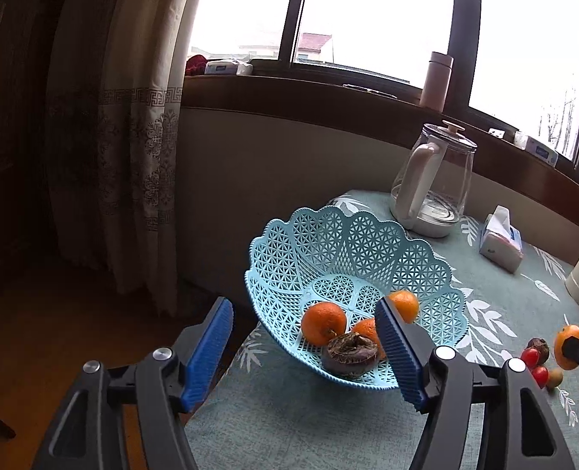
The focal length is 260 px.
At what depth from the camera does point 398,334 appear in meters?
0.09

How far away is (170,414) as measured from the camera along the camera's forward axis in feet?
0.17

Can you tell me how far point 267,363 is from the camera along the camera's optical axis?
198mm

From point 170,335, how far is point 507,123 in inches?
57.83

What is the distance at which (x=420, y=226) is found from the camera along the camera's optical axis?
43.2 centimetres

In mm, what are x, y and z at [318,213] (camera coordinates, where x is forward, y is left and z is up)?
(303, -34, 25)

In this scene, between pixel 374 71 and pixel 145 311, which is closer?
pixel 374 71

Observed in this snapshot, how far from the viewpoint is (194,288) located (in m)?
1.14

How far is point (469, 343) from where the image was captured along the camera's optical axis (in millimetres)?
234

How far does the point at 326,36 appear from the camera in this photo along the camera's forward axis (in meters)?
0.66

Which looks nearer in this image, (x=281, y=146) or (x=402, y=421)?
(x=402, y=421)

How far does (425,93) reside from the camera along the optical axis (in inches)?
20.90

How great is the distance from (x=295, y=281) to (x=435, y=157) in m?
0.30

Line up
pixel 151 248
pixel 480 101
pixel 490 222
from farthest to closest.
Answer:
pixel 151 248 > pixel 480 101 > pixel 490 222

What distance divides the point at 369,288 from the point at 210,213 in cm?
72.9

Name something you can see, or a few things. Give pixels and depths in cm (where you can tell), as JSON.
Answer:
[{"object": "curtain", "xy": [134, 148], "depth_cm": 73.3}, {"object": "basket", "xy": [347, 246], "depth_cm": 31.3}, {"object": "held orange", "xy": [559, 355]}]

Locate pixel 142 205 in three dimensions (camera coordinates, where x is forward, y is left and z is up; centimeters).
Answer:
(77.5, 49.0, 9.8)

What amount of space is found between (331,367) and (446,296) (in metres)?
0.15
